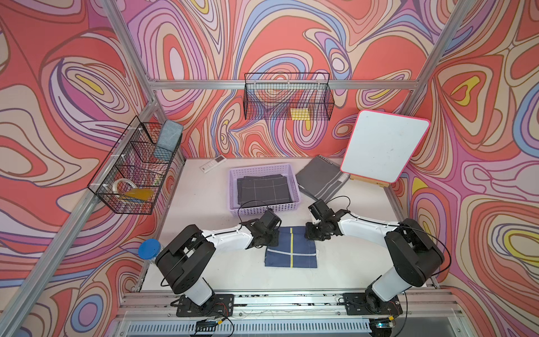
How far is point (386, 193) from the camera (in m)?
1.075
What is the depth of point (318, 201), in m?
0.755
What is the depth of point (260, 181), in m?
1.087
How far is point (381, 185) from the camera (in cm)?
105.5
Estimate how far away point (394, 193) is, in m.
1.124
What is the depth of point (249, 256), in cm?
86.5
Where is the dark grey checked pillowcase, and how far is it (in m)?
(272, 189), 1.050 m
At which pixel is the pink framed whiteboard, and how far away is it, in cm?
(388, 152), 95.2 cm
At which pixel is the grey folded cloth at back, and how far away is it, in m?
(320, 173), 1.139 m
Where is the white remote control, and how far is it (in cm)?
(219, 160), 120.2 cm
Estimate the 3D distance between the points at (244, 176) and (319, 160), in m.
0.442
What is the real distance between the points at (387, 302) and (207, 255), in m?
0.573
